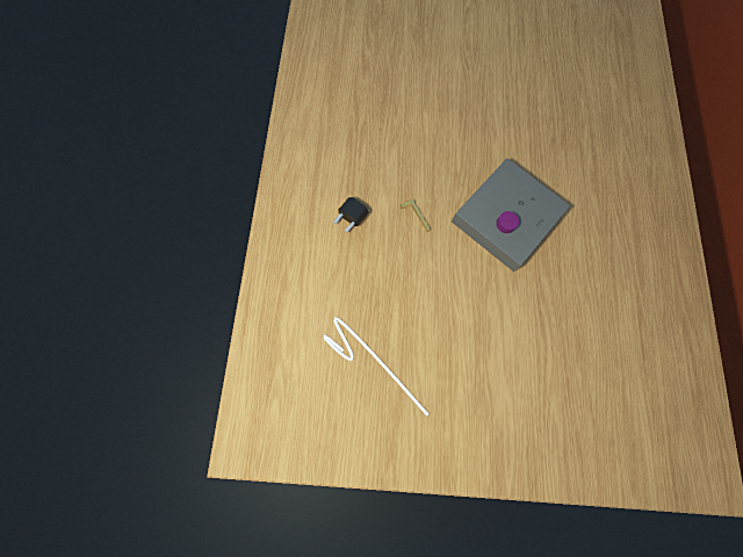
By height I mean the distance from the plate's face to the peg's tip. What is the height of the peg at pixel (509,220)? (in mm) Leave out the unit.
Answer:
12
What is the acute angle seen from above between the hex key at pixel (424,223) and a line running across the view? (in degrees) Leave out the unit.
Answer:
62
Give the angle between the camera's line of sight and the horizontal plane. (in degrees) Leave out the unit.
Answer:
71
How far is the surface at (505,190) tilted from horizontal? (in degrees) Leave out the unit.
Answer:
0
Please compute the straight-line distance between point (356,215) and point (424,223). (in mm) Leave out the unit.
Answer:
91
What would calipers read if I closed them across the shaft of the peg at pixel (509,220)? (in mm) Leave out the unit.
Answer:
26
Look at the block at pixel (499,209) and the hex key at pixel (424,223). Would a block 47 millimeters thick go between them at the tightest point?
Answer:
no
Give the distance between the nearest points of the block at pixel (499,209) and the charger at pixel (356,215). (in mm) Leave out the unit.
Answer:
111
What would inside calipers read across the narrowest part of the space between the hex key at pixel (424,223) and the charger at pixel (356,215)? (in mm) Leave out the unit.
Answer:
46
